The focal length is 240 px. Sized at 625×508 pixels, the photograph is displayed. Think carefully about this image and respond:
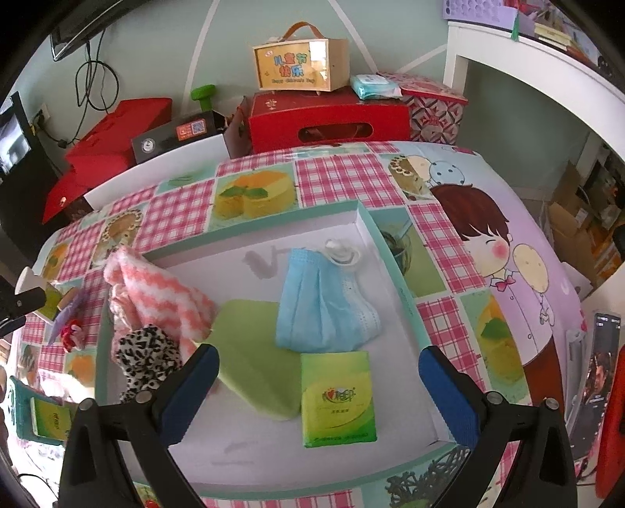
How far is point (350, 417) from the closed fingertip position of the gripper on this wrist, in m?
0.06

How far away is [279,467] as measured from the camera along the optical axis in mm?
133

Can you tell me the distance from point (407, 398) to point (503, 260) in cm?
18.6

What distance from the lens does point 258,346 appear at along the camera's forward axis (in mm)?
184

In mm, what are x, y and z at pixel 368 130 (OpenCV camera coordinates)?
(108, -300, 422)

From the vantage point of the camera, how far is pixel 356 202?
0.769ft

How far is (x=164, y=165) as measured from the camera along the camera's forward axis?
0.37 meters

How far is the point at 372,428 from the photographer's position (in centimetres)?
12.9

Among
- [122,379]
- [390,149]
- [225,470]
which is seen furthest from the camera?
[390,149]

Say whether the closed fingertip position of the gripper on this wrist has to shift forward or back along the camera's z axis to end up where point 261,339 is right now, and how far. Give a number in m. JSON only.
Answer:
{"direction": "forward", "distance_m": 0.058}

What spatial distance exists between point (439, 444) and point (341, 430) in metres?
0.08

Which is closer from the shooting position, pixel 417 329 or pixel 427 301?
pixel 417 329

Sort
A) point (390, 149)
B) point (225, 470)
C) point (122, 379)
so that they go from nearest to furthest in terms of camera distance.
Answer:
point (225, 470), point (122, 379), point (390, 149)

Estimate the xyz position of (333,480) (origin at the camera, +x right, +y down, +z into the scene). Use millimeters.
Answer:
(12, 147, 126)

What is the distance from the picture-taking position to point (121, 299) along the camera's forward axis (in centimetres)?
16.1

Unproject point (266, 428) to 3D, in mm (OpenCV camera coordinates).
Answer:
(-38, 114, 151)

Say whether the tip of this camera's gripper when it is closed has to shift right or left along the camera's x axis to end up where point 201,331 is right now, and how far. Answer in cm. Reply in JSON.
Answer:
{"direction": "left", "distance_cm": 8.9}

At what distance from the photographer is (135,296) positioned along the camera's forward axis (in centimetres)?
15.7

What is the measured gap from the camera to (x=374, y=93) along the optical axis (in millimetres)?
385

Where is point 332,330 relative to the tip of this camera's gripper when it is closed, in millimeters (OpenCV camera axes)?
(10, 2, 40)

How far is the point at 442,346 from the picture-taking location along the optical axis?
17.6 centimetres

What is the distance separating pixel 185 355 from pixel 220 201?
0.21 metres

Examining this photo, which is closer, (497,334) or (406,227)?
(497,334)

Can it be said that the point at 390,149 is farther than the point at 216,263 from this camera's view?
Yes

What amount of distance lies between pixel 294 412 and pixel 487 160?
109.6 cm

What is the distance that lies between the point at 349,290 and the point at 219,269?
133mm

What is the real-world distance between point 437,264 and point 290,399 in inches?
7.23
